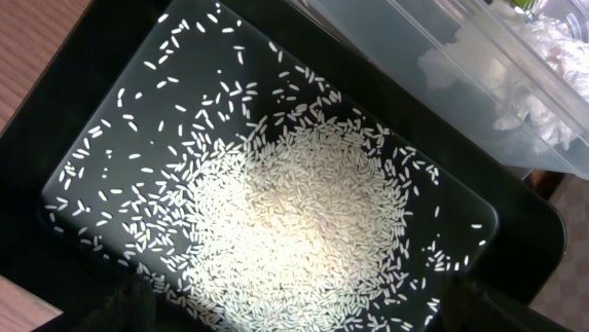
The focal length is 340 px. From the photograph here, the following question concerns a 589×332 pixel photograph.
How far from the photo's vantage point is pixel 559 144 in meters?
0.176

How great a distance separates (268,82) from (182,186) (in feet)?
0.263

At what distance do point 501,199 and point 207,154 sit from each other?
0.180 m

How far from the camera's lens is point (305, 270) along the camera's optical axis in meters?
0.206

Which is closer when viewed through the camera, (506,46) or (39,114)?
(39,114)

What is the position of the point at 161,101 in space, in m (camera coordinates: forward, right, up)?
(0.195, -0.077, 0.038)

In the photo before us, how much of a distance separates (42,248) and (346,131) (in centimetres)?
18.6

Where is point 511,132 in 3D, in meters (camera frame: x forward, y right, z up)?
(0.186, 0.122, 0.019)

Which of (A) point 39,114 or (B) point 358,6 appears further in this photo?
(B) point 358,6

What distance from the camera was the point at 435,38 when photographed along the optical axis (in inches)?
7.40

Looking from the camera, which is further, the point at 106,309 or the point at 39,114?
the point at 39,114

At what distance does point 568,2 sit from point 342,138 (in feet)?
0.524

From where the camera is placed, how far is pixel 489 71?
18.5cm

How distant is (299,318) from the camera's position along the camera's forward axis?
0.209 metres

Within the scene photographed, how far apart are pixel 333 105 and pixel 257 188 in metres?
0.068

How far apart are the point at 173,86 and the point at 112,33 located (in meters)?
0.039

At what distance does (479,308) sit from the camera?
7.3 centimetres

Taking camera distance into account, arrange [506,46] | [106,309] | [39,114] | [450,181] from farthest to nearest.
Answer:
[450,181] > [506,46] > [39,114] > [106,309]

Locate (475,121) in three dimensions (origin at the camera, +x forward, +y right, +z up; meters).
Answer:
(0.193, 0.105, 0.026)

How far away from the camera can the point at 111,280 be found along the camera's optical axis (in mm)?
194

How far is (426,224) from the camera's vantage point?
0.212 metres

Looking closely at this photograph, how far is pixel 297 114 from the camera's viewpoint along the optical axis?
20.1 centimetres

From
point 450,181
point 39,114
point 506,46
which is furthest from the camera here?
point 450,181
